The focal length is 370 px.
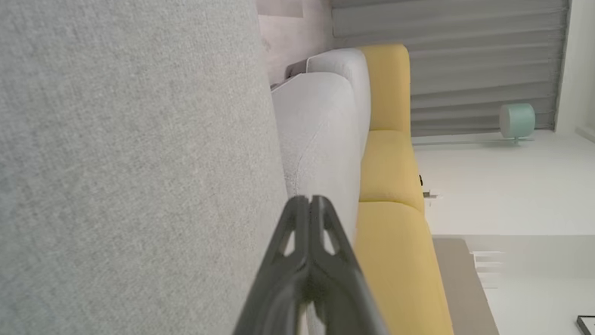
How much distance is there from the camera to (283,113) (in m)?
0.875

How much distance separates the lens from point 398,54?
2.648m

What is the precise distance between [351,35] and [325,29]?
22.12 inches

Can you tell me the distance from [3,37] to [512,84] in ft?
12.549

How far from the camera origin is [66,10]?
0.129 meters

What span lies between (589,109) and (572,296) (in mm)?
2218

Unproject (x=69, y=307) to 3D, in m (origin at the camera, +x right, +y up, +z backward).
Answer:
(-0.078, -0.048, -0.124)

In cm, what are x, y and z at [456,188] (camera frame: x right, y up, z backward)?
(106.2, -14.2, -244.9)

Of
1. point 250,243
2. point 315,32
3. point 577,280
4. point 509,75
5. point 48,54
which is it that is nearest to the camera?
point 48,54

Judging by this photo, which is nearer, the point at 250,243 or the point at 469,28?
the point at 250,243

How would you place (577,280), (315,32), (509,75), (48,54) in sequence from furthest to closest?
(509,75) > (315,32) > (577,280) > (48,54)

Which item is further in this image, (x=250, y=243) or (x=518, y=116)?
(x=518, y=116)

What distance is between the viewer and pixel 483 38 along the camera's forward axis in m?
3.177

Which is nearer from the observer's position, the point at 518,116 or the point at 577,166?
the point at 577,166

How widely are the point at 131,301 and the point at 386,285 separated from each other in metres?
1.124

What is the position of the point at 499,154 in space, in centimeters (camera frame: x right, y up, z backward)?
(163.0, 10.4, -294.3)

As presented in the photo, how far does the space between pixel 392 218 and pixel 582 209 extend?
1292 mm

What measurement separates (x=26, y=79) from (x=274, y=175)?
0.258 m

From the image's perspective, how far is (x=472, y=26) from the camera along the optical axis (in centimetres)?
316.3

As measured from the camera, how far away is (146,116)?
167 millimetres

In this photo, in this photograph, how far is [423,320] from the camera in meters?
1.027

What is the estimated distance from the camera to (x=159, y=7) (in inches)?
7.16

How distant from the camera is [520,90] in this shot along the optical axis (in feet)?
10.780
